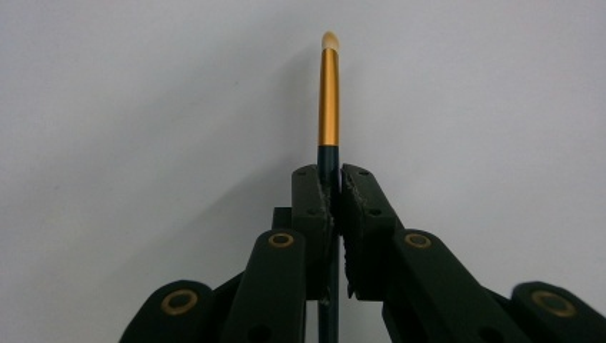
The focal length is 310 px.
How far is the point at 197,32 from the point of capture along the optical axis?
14.3 cm

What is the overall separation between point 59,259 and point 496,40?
21.3cm

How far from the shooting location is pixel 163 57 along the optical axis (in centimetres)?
14.1

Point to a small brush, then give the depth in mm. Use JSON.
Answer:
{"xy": [329, 93], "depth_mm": 96}

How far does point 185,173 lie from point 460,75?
13.0cm

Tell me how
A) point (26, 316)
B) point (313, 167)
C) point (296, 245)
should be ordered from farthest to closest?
point (26, 316) → point (313, 167) → point (296, 245)

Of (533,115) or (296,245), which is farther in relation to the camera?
(533,115)

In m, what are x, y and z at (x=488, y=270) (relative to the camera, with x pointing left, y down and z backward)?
(-0.075, 0.040, -0.124)

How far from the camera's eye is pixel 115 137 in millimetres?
135

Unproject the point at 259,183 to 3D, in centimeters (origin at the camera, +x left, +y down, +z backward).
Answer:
(1.8, 0.5, -13.1)

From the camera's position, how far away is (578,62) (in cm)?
13.9

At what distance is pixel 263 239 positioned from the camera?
71 millimetres

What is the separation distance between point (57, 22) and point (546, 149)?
0.230 metres

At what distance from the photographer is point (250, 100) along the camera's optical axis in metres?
0.137

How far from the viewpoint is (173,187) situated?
131 mm

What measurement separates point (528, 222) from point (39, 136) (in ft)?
0.697

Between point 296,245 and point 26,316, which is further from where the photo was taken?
point 26,316

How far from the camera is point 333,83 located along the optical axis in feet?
0.316
